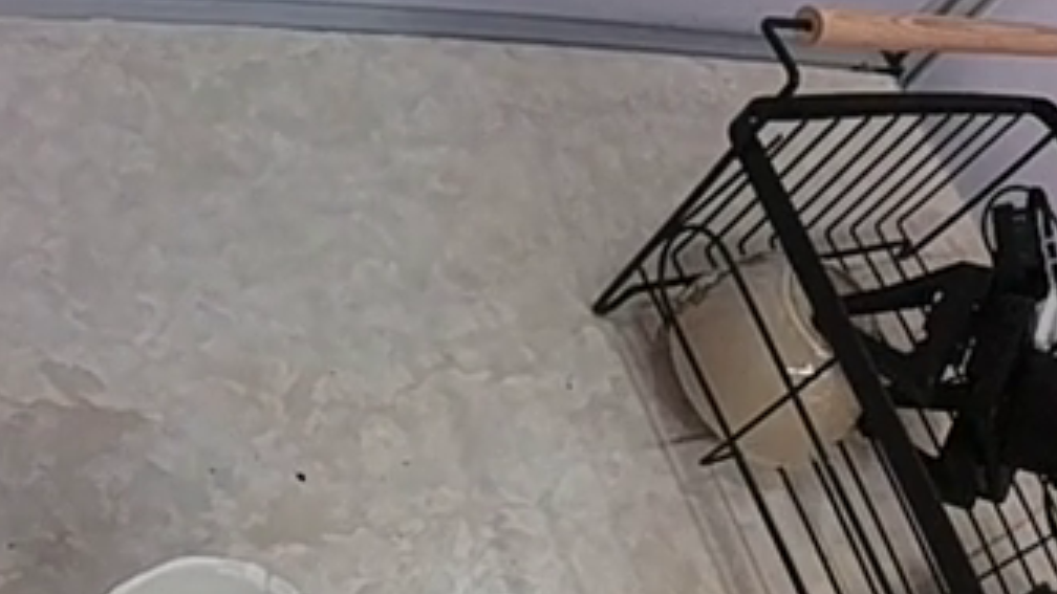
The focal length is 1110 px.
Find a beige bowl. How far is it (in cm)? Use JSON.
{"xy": [737, 366], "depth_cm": 51.7}
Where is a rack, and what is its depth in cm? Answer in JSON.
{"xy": [854, 187], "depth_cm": 74.0}
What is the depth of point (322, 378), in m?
0.482
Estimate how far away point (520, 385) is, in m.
0.525
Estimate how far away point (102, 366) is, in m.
0.437
